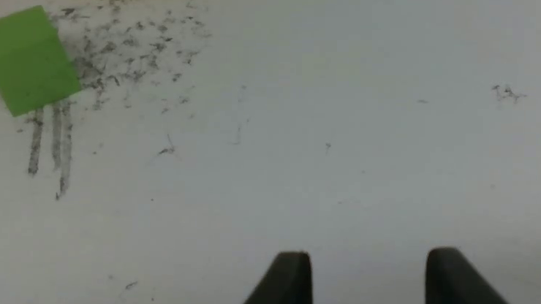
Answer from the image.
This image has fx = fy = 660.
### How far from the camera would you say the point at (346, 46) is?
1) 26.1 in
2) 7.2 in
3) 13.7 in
3)

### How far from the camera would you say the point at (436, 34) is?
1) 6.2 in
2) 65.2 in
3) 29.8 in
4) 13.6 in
4)

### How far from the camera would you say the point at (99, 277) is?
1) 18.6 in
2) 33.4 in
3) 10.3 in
3)

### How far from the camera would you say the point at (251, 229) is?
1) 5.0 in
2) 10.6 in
2)

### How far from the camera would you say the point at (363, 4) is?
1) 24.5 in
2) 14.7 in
2)

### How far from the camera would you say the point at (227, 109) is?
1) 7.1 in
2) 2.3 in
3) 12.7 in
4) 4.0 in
3)

